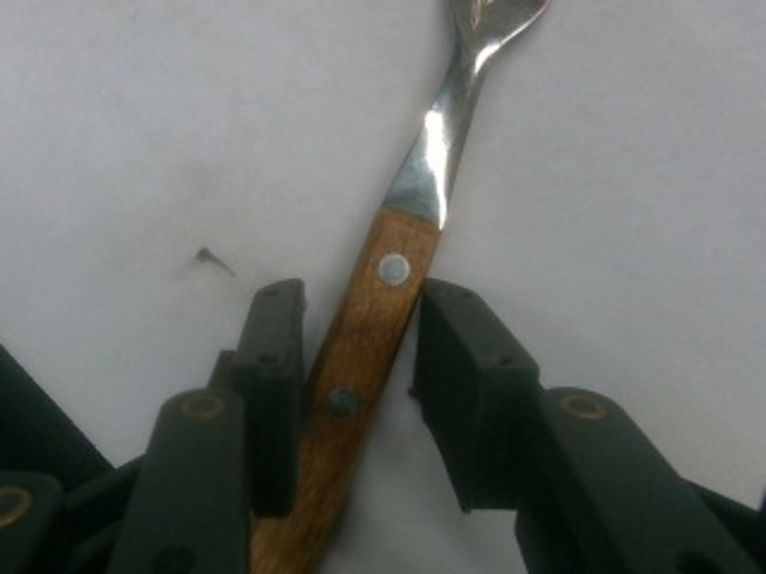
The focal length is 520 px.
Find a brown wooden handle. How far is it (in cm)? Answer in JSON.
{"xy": [375, 308], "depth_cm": 10.3}
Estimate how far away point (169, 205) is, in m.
0.11
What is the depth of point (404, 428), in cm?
11.3
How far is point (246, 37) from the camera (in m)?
0.11
